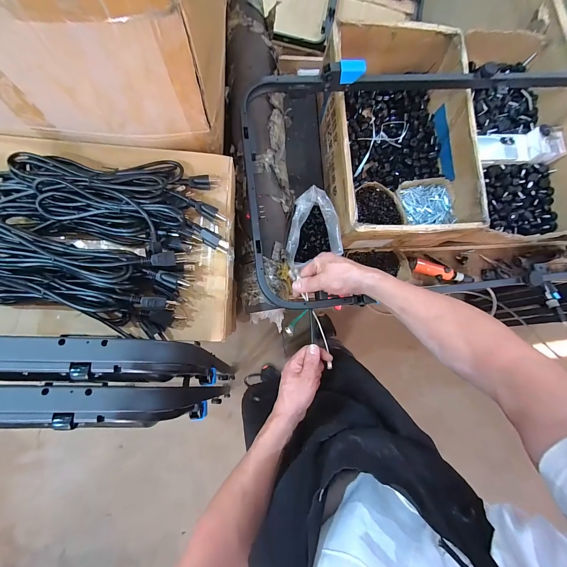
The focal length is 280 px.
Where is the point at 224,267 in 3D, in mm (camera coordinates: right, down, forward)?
(-104, -28, 486)

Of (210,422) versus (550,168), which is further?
(210,422)

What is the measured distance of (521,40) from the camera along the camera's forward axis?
2.732 ft

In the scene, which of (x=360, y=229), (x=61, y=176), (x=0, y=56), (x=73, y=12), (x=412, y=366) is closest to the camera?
(x=73, y=12)

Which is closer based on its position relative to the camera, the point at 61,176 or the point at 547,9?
the point at 61,176

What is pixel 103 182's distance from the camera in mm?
438

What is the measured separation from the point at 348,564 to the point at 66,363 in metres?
0.37

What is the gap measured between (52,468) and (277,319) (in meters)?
1.44

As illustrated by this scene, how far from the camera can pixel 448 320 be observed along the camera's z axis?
0.38 m

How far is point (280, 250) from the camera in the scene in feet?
1.90

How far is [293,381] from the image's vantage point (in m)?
0.49

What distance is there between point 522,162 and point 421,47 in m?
0.44

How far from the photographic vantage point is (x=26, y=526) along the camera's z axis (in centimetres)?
120.7

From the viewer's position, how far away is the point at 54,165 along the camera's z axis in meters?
0.44

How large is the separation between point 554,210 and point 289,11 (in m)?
1.58

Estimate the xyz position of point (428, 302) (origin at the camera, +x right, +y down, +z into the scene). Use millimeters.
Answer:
(209, 28, 396)

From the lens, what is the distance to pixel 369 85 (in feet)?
2.70

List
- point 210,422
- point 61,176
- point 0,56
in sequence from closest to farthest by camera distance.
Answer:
1. point 0,56
2. point 61,176
3. point 210,422

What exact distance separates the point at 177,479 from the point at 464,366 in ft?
4.87

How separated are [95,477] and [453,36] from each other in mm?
2131

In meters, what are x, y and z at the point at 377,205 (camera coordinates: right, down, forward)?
(0.253, -0.210, 0.739)

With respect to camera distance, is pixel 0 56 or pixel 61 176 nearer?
pixel 0 56

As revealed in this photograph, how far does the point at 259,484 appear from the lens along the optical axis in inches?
16.27
